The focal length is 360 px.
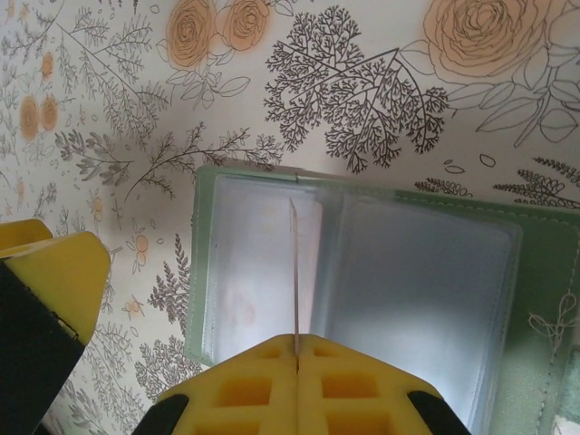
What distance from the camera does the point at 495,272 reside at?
0.379ft

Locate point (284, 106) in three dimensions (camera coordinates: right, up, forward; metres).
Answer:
(-0.004, 0.050, 0.160)

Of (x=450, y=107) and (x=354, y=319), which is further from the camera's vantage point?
(x=354, y=319)

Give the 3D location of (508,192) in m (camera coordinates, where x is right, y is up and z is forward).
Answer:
(0.069, 0.008, 0.113)

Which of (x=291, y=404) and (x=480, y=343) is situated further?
(x=480, y=343)

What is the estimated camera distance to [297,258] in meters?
0.149

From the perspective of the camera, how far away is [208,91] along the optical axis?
18.6cm

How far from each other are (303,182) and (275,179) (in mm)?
13

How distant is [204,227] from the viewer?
0.192 m

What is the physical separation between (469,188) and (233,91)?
119 mm

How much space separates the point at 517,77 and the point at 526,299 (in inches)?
2.76

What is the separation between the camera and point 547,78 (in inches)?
4.16

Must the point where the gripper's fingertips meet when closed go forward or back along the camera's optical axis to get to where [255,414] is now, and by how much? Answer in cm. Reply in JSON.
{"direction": "back", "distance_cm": 3.5}

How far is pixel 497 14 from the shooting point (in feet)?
0.368

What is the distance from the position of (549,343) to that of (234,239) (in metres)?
0.126

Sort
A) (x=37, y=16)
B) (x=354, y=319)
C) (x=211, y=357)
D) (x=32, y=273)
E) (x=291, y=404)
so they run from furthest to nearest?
1. (x=37, y=16)
2. (x=211, y=357)
3. (x=354, y=319)
4. (x=32, y=273)
5. (x=291, y=404)

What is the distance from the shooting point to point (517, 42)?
0.360 feet

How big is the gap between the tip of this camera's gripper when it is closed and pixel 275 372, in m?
0.023

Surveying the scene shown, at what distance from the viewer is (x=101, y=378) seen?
0.266 metres

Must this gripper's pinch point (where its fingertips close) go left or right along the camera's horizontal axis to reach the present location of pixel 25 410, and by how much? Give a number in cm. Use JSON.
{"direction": "left", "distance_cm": 7.5}

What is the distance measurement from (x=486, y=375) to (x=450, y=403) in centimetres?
1.7

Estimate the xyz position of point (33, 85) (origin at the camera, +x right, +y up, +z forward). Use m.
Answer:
(-0.226, 0.115, 0.305)

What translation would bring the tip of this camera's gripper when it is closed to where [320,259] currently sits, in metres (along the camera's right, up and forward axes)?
(0.010, 0.018, 0.051)

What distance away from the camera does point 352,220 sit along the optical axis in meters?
0.144

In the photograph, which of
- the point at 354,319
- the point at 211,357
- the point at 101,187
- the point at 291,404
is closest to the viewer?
the point at 291,404

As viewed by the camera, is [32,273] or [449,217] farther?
[449,217]
